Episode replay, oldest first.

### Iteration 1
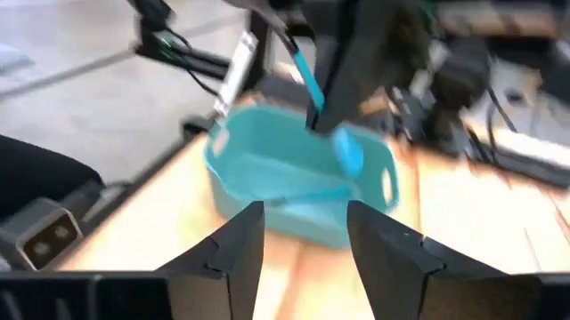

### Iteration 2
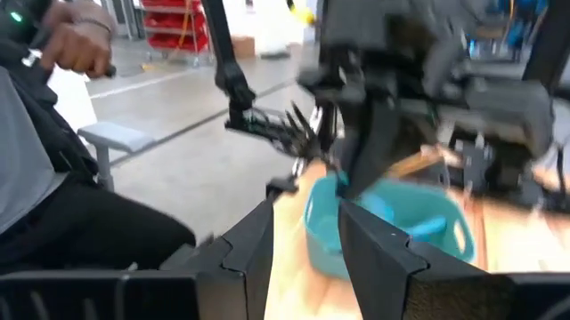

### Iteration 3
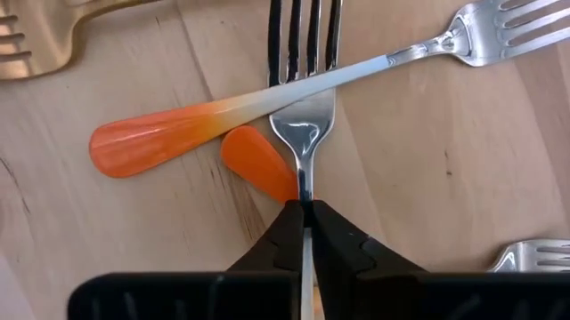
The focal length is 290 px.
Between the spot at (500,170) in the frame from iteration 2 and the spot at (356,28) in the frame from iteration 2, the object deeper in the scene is the spot at (500,170) in the frame from iteration 2.
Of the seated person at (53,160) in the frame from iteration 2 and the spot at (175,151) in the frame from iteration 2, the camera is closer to the seated person at (53,160) in the frame from iteration 2.
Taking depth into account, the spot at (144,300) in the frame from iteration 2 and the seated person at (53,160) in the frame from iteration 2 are 101 centimeters apart.
